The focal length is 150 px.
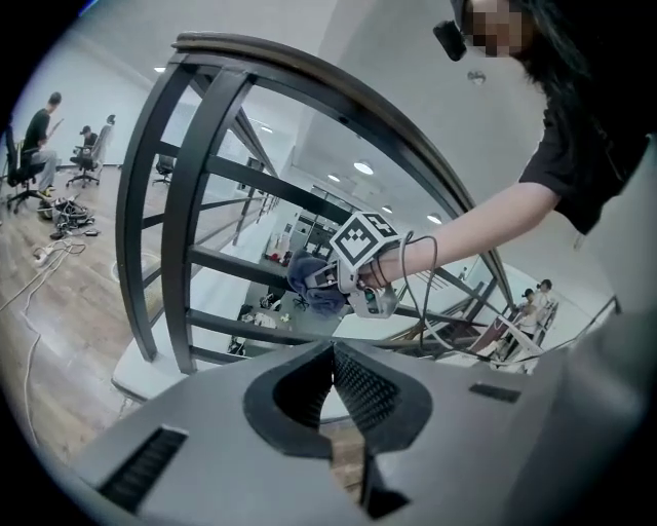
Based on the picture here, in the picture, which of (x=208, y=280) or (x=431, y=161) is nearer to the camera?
(x=431, y=161)

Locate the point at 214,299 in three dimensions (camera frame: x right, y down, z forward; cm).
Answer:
(-69.2, 20.8, 77.3)

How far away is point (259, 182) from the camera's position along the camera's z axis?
23.5 cm

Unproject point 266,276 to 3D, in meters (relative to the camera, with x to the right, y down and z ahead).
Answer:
(-0.139, 0.027, 0.316)

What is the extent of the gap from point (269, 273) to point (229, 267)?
8.3cm

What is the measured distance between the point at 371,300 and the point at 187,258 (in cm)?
35.7

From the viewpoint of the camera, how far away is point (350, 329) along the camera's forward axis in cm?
272.6

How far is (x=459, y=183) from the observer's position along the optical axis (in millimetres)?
325

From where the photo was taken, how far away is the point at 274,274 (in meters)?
0.321

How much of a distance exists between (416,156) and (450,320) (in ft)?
2.952

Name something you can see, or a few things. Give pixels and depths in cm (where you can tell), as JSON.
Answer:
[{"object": "bunched blue cloth", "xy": [306, 279], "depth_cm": 31.6}, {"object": "bare forearm", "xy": [462, 232]}, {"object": "dark curved handrail", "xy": [309, 78]}]

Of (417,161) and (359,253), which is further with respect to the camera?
(417,161)

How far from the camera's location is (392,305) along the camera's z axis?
9.87 inches

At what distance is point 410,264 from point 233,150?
5.600 metres

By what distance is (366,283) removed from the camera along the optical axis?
25.2 centimetres

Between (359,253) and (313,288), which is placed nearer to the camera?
(359,253)

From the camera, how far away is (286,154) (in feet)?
12.990

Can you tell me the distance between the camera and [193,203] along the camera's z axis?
21.9 cm
